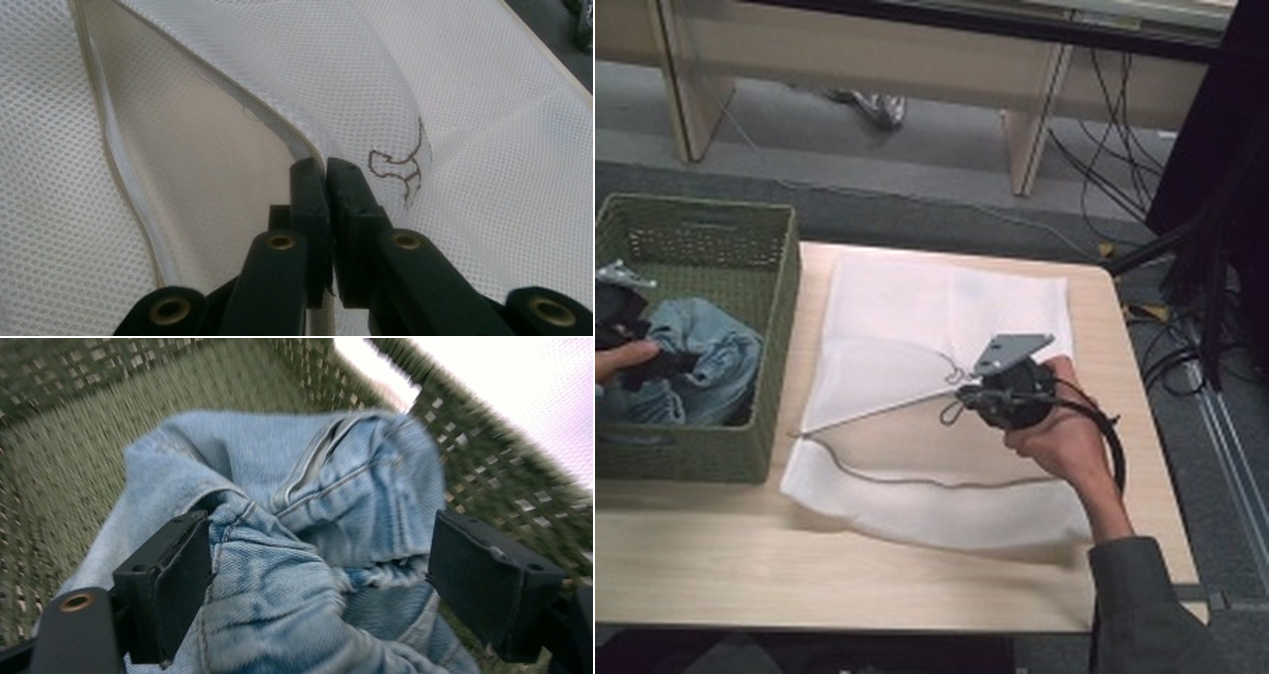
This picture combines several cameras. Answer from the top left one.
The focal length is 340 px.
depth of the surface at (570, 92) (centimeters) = 32.1
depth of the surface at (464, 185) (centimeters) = 26.3
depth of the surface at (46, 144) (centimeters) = 18.7
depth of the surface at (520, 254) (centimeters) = 25.3
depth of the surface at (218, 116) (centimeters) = 22.8
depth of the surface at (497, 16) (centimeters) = 34.0
